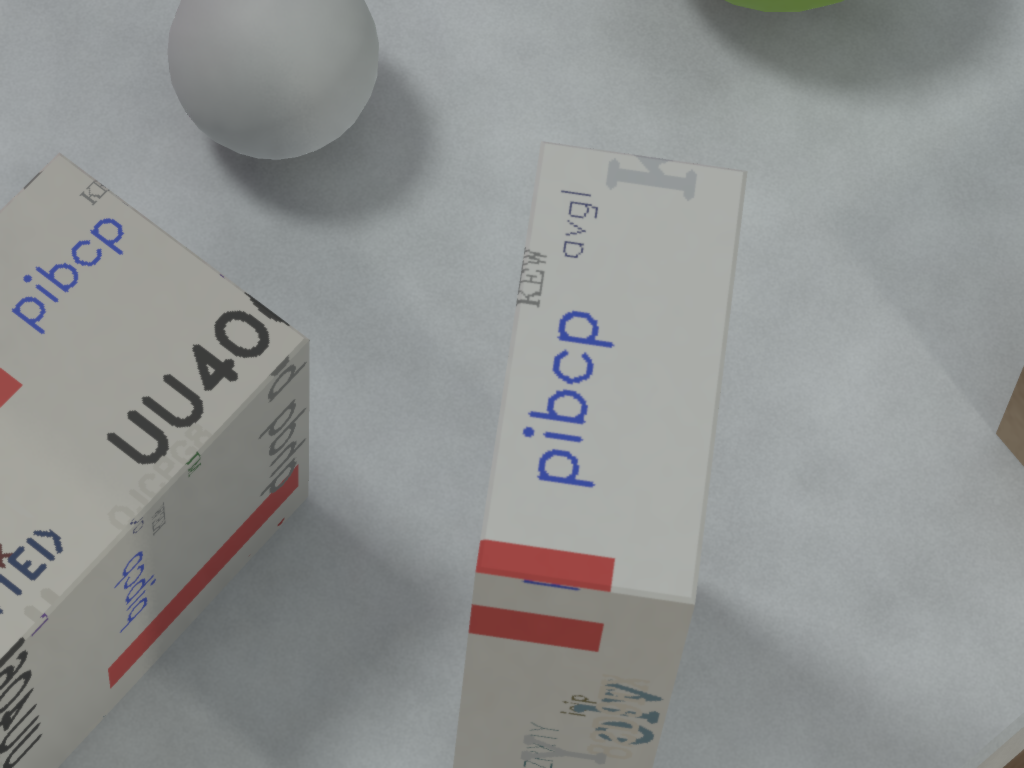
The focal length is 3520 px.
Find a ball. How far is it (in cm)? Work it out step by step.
Position in the image: (273, 71)
Edges: (171, 80), (375, 80)
Apparent size = 375 − 171 = 204 px
Real size ≈ 4.6 cm
Distance = focal length × real size ÷ apparent size = 3520 × 4.6 ÷ 204 = 79.4 cm
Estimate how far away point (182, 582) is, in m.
0.735
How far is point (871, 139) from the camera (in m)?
0.823
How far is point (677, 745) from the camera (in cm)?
75.3
